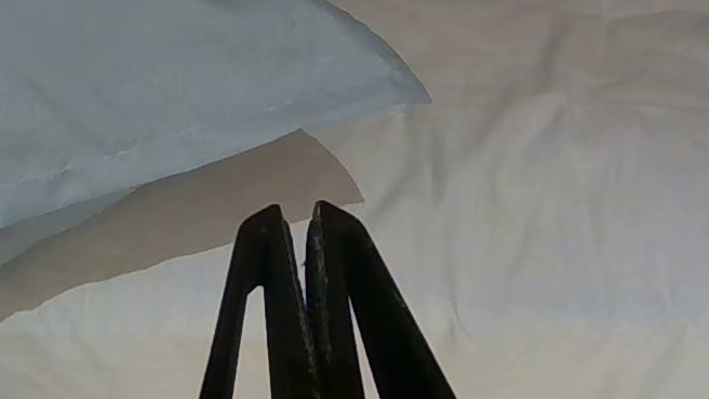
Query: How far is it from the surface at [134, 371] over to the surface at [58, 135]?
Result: roughly 0.149 m
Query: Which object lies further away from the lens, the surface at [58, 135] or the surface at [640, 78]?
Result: the surface at [640, 78]
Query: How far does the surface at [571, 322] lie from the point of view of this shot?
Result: roughly 0.355 m
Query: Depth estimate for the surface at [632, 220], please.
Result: roughly 0.383 m
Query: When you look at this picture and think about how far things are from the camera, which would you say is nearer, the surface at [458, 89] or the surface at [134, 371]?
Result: the surface at [134, 371]
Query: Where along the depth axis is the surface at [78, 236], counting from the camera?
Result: roughly 0.337 m
